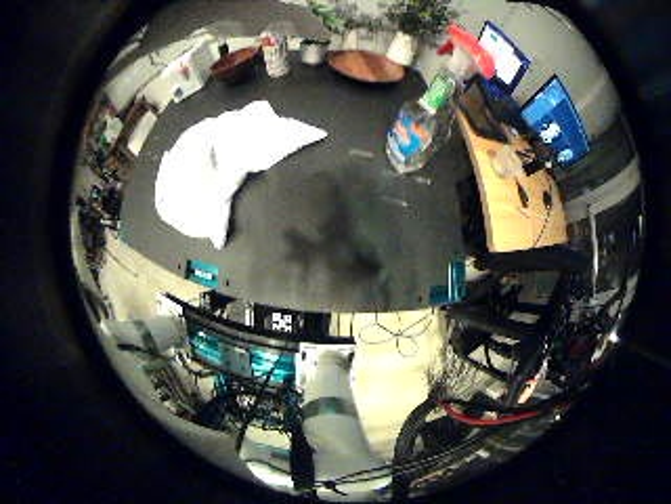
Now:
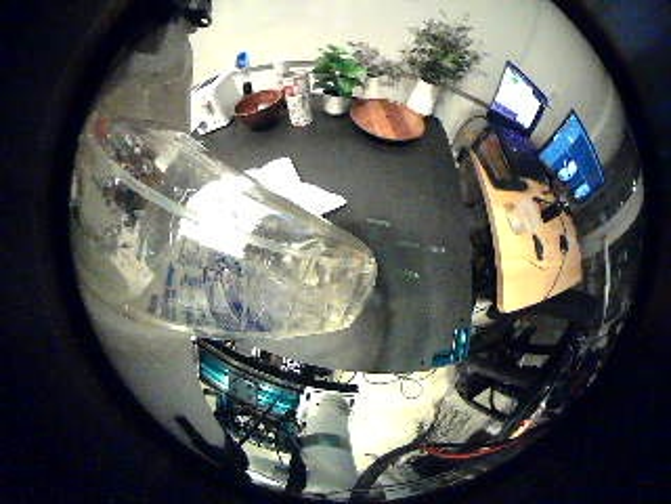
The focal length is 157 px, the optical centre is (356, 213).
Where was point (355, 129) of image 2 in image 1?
[334, 74]
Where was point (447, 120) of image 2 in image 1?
[427, 71]
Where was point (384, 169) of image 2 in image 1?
[365, 107]
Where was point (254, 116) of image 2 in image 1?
[231, 71]
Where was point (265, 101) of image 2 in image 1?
[241, 58]
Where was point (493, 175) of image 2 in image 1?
[475, 124]
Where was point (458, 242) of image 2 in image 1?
[443, 175]
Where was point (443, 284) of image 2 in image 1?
[432, 215]
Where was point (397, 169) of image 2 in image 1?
[378, 108]
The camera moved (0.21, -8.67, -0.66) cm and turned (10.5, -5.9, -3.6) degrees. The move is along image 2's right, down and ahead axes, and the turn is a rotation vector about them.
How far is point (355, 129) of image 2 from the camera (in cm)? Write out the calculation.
Match in image 1: (334, 74)
Lens distortion: too large to triangulate
Depth ≈ 49.6 cm
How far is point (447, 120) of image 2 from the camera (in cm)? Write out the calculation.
Match in image 1: (427, 71)
Lens distortion: too large to triangulate
Depth ≈ 64.1 cm
